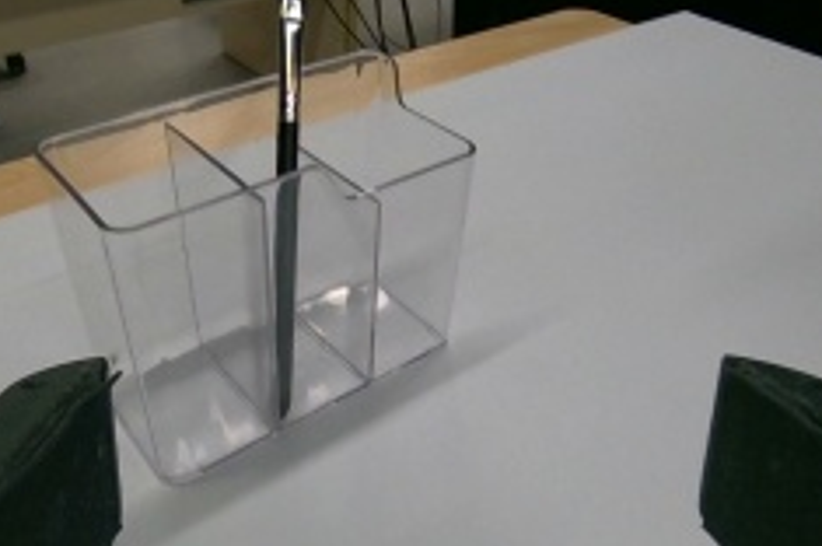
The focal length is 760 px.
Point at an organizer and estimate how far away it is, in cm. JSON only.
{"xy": [386, 204], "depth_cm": 23.6}
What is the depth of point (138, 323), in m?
0.207
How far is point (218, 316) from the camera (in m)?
0.222
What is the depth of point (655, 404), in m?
0.282
